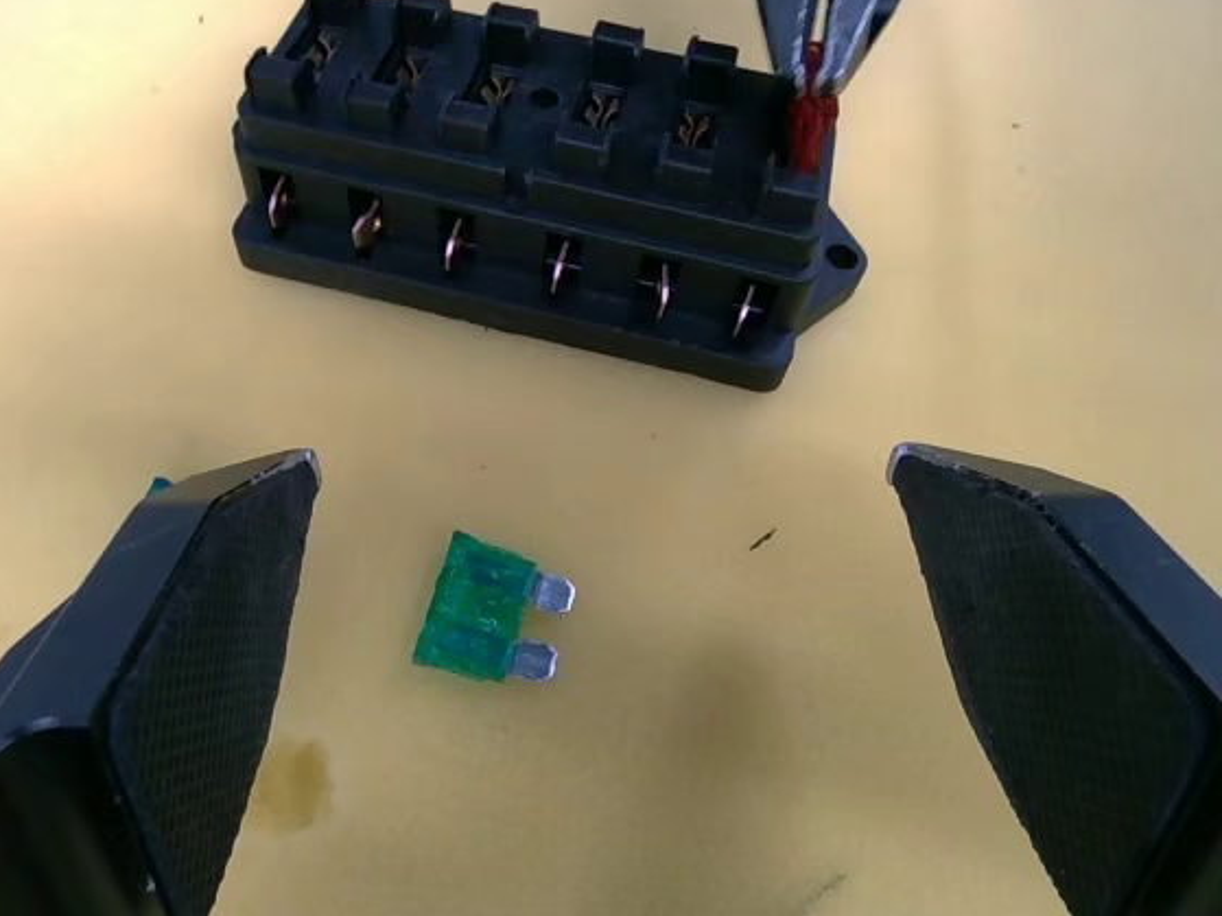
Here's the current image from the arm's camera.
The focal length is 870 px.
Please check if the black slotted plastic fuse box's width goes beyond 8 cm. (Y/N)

N

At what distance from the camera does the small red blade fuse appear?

12.0 cm

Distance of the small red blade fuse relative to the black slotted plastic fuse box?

4.1 cm

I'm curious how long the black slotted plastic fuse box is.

10.2 cm

